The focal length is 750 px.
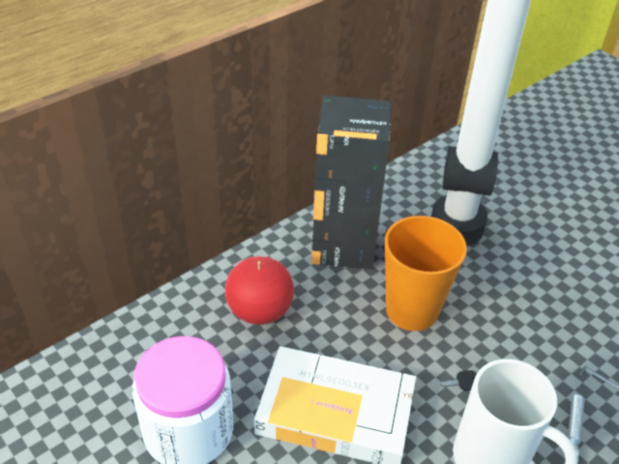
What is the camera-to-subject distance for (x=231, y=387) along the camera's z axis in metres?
0.780

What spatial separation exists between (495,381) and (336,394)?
0.156 meters

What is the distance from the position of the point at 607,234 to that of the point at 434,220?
11.38 inches

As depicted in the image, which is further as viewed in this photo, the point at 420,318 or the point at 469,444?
the point at 420,318

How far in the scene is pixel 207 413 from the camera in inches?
26.05

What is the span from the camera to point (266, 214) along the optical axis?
4.541ft

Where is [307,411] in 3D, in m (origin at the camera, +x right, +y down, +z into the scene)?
(-0.002, 0.175, 0.730)

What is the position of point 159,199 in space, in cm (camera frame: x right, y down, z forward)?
(-23.6, -5.1, 117.7)

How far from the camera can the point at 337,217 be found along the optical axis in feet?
2.789

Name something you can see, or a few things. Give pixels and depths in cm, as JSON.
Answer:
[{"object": "key", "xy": [462, 380], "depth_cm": 79.1}]

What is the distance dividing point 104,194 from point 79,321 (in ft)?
0.799

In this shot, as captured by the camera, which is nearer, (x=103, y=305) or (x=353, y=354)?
(x=353, y=354)

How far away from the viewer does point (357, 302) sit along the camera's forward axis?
868 millimetres

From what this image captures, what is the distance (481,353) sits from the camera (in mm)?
821

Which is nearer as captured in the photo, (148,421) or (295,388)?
(148,421)

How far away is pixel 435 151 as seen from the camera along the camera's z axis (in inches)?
42.24

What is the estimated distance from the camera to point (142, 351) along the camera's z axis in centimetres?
80.9

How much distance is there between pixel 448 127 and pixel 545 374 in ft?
3.027
